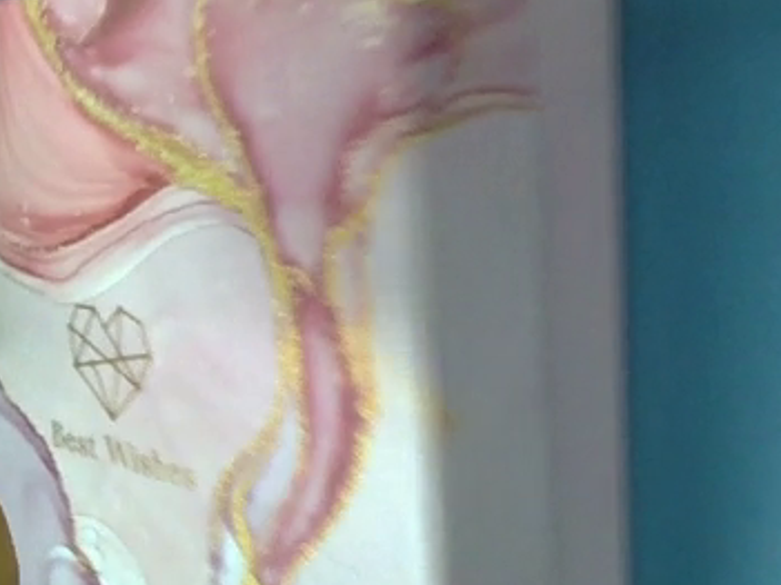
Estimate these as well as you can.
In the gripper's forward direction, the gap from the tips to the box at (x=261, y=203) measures 5.3 cm.
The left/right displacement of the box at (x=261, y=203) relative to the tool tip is 2.9 cm left.
